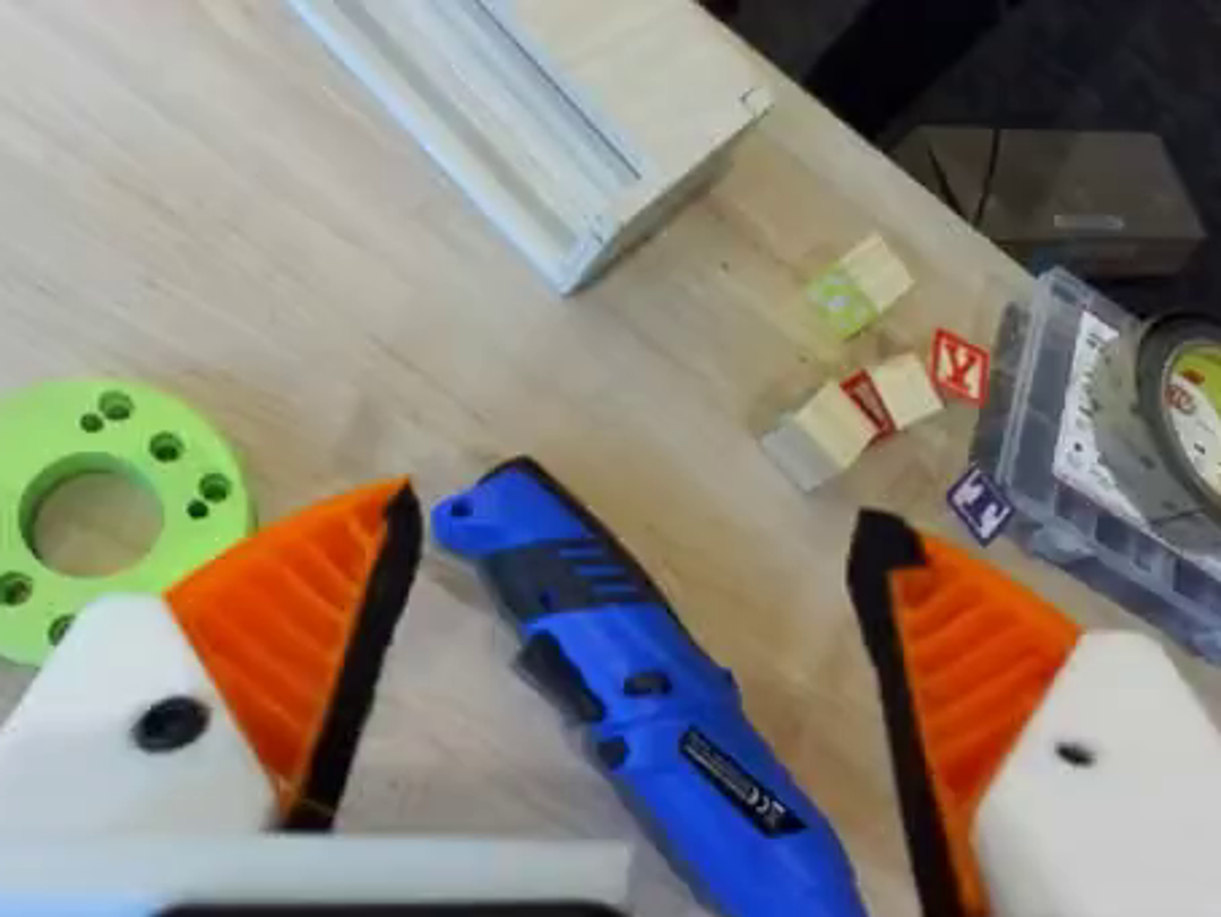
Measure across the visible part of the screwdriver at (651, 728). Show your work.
True span ≈ 5.2 cm
Edges: (602, 766), (726, 672)
Apparent span = √((726 − 602)² + (766 − 672)²) = 156 px
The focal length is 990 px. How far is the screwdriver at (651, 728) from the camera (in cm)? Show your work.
Distance from the camera = focal length × true span ÷ apparent span = 990 × 5.2 ÷ 156 = 33.0 cm
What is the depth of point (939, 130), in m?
1.70
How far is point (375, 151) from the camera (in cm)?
38.4
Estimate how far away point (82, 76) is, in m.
0.35
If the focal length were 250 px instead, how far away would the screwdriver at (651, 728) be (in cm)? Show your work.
Distance from the camera = focal length × true span ÷ apparent span = 250 × 5.2 ÷ 156 = 8.3 cm
